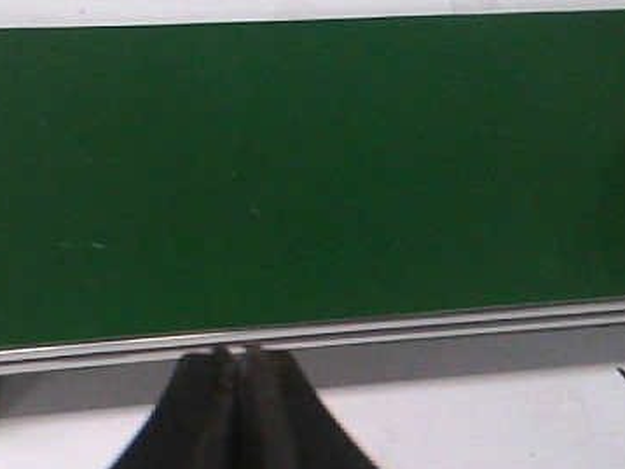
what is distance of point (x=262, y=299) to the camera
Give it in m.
Maybe 0.314 m.

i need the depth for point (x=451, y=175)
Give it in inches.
14.1 in from the camera.

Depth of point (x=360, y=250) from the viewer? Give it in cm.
Its depth is about 33.1 cm.

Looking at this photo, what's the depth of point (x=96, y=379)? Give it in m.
It's 0.359 m away.

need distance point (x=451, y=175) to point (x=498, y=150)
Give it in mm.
26 mm or so.

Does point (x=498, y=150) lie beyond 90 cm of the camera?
no

